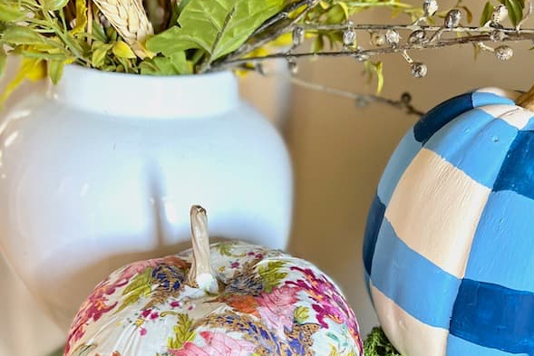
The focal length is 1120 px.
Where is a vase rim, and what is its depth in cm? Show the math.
Pixel: (146, 92)
Edges: (48, 89), (238, 96)
Span in the image = √((238 − 48)² + (96 − 89)²) = 190 px
Real span ≈ 10.8 cm
Depth = focal length × real span ÷ span in the image = 1120 × 10.8 ÷ 190 = 63.7 cm
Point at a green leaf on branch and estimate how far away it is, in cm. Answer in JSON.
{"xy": [219, 21], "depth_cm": 58.9}
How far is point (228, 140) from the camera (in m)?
0.648
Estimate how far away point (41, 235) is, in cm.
64.1
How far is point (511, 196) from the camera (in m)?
0.532
